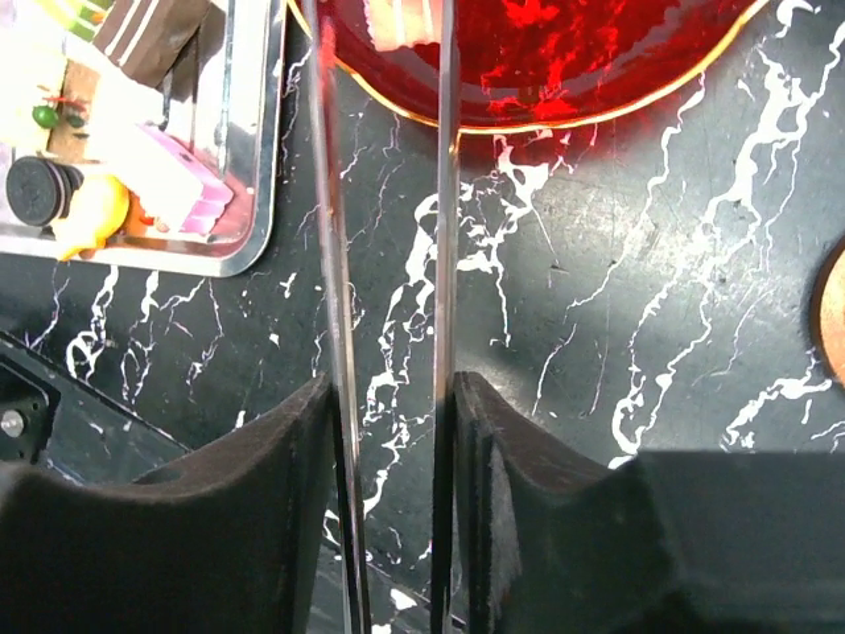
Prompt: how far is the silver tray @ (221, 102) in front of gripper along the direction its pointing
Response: ~0.224 m

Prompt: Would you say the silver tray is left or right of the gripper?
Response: left

